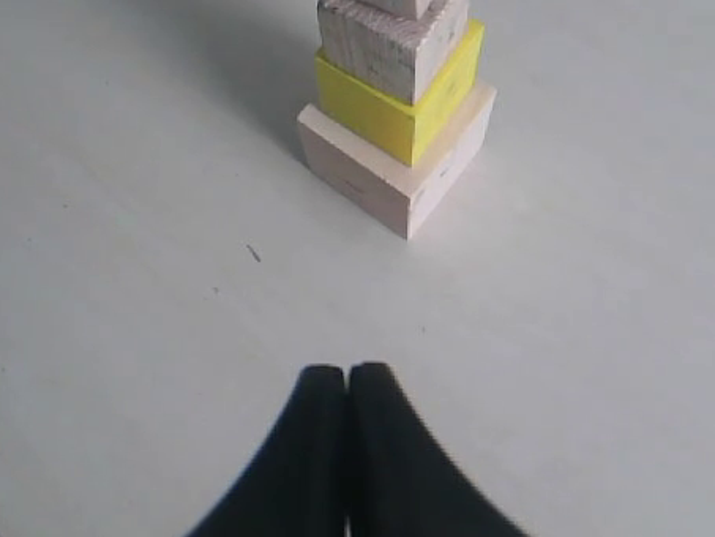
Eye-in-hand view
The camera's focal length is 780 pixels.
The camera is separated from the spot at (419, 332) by 47.4 centimetres.
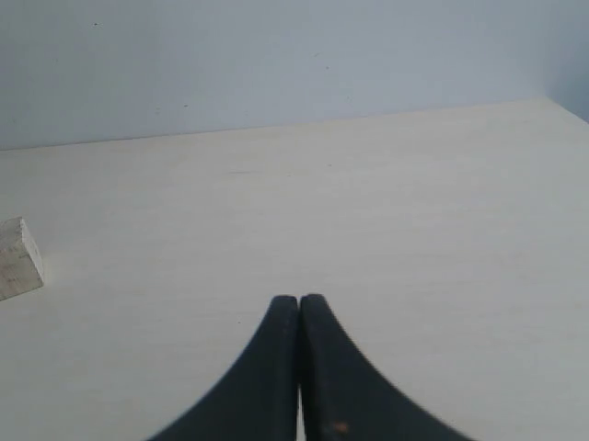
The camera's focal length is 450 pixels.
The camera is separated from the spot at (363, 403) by 7.0 centimetres.
